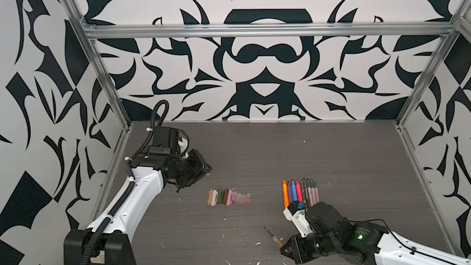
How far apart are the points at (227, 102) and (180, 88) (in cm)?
19.7
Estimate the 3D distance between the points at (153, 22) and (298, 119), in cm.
67.9
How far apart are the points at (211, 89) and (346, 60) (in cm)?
52.1
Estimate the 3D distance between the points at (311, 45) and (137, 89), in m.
0.683
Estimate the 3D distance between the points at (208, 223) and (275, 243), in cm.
25.9
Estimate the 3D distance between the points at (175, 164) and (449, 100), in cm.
92.4
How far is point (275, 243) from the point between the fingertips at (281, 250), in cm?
2.6
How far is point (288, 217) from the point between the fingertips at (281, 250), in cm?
10.4
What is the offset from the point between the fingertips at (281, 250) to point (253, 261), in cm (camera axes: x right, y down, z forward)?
-7.5, 5.9, 8.3
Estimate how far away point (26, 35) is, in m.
0.728
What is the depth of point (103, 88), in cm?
110.4
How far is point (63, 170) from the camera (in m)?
0.879
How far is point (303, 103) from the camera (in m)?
1.220
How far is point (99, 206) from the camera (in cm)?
103.8
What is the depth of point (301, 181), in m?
1.035
